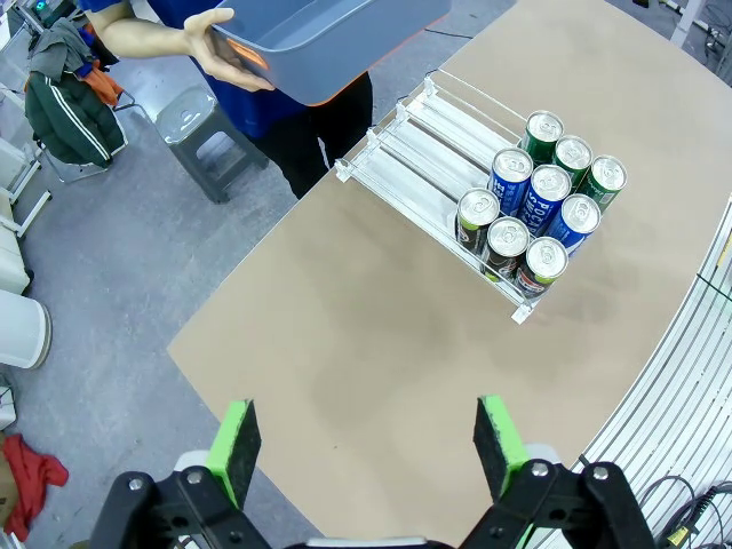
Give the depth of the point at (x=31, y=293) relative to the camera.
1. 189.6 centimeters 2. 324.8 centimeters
1
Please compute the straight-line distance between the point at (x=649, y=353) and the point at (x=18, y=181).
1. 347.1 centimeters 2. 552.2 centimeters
1
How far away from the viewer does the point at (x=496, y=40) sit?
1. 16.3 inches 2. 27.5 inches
2
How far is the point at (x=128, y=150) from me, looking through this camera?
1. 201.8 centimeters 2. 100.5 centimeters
1
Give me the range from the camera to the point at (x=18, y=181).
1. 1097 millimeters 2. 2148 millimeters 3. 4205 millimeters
2
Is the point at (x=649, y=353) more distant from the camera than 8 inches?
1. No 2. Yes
2
